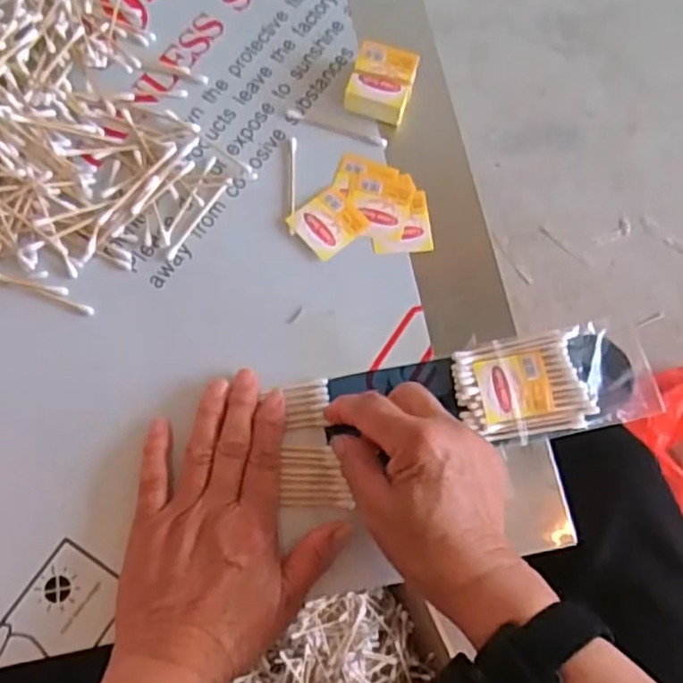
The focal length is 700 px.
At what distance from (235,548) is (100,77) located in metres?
0.32

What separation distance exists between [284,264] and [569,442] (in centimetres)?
20.8

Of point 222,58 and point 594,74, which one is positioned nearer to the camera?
point 222,58

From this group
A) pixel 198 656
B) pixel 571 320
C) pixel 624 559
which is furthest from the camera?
pixel 571 320

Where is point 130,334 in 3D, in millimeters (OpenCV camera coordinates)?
(-130, -4, 432)

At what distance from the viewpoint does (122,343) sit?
430 millimetres

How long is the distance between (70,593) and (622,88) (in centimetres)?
102.0

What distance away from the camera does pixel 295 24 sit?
50.7cm

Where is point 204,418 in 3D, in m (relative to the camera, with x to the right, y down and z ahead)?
(-0.079, 0.044, 0.402)

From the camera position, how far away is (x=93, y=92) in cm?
46.9

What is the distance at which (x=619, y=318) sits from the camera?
3.094 feet

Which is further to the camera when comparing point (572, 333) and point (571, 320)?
point (571, 320)

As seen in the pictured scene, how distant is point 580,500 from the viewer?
42.2 centimetres

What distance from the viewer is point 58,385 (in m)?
0.42

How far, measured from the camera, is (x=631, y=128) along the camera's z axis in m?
1.03

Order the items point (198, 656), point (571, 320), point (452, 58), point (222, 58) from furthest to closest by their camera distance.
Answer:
point (452, 58), point (571, 320), point (222, 58), point (198, 656)

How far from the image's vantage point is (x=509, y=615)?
1.045 ft

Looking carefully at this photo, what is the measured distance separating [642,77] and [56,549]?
1.04 m

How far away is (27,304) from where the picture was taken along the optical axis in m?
0.43

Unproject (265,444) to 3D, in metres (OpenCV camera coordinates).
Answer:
(-0.043, 0.059, 0.400)

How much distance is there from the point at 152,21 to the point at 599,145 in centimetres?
73.4

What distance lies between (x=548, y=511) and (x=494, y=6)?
3.023 feet

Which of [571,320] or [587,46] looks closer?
[571,320]
